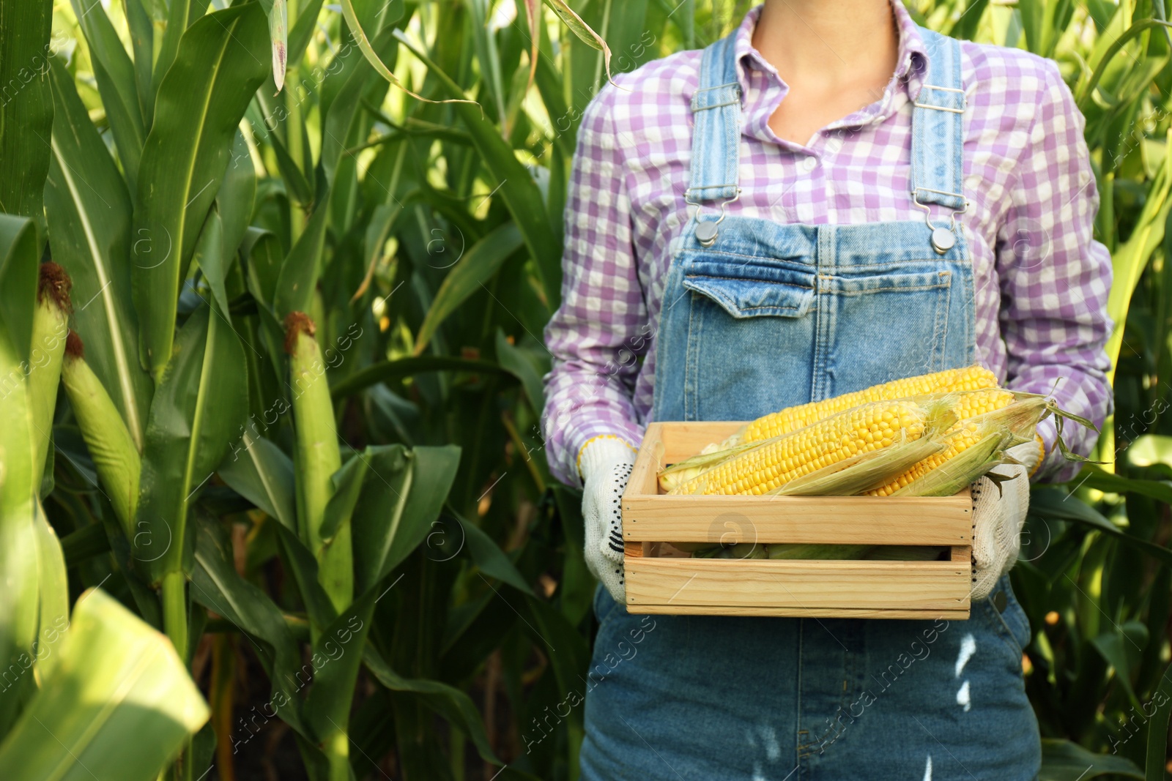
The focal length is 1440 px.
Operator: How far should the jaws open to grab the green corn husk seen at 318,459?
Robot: Best guess: 0.05 m.
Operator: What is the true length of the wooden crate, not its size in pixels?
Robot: 0.28 m or so.
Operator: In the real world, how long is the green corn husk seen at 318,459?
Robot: Probably 0.31 m.
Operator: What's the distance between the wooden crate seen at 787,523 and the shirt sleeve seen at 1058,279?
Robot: Close to 0.41 m.
